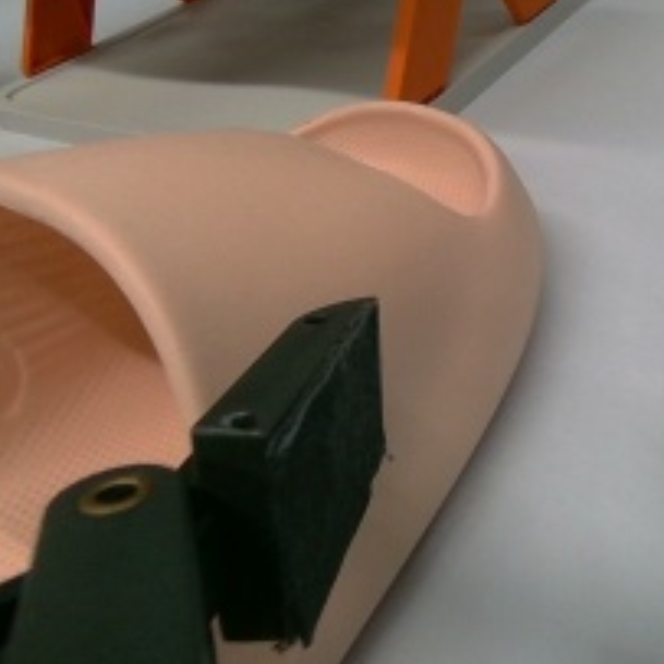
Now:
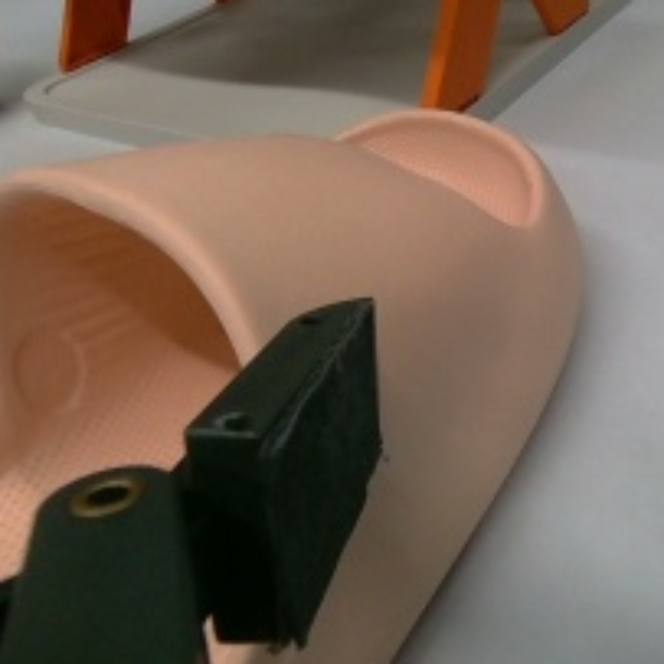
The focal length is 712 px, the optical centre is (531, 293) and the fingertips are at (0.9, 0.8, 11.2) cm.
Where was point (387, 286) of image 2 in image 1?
[334, 281]
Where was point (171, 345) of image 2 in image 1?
[120, 348]
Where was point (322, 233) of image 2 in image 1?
[254, 227]
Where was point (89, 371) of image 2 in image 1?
[31, 376]
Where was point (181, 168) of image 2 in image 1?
[110, 165]
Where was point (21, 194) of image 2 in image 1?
out of view
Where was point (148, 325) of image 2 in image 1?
[95, 328]
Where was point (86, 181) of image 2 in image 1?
[5, 180]
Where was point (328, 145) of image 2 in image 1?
[277, 139]
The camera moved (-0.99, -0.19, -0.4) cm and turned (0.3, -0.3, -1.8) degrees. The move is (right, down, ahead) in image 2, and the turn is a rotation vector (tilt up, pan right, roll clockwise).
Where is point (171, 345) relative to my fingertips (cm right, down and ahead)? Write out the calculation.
Match in image 1: (120, 348)
Lens distortion: small
Without the rotation = (120, 348) rotated by (-0.3, 0.3, 1.8) degrees = (123, 339)
Shift in x = 123 − 171 = -48 px
Pixels from centre = 123 − 531 = -408 px
Depth = (focal length × move right − pixels from centre × move ahead) ÷ shift = (712 × (-0.99) − (-408) × (-0.4)) ÷ (-48) = (-704.88 − 163.2) ÷ (-48) = -868.08 ÷ (-48) = 18.1 cm
Right of the camera = (x − centre x) × depth ÷ focal length = (171 − 531) × 18.1 ÷ 712 = -9.2 cm
Down from the camera = (y − centre y) × depth ÷ focal length = (345 − 293) × 18.1 ÷ 712 = 1.3 cm
Offset = (right, down, depth) − fingertips = (-9.2, 1.3, 18.1) − (0.9, 0.8, 11.2) = (-10.1, 0.5, 6.9) cm
Between the fingers? no
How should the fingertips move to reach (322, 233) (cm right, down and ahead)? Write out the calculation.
Match in image 1: (254, 227)
Lens distortion: small
Without the rotation = (254, 227) rotated by (-0.3, 0.3, 1.8) degrees = (261, 222)
Shift in x = 261 − 322 = -61 px
Pixels from centre = 261 − 531 = -270 px
Depth = (focal length × move right − pixels from centre × move ahead) ÷ shift = (712 × (-0.99) − (-270) × (-0.4)) ÷ (-61) = (-704.88 − 108) ÷ (-61) = -812.88 ÷ (-61) = 13.3 cm
Right of the camera = (x − centre x) × depth ÷ focal length = (322 − 531) × 13.3 ÷ 712 = -3.9 cm
Down from the camera = (y − centre y) × depth ÷ focal length = (233 − 293) × 13.3 ÷ 712 = -1.1 cm
Offset = (right, down, depth) − fingertips = (-3.9, -1.1, 13.3) − (0.9, 0.8, 11.2) = (-4.8, -1.9, 2.1) cm
Between the fingers? no
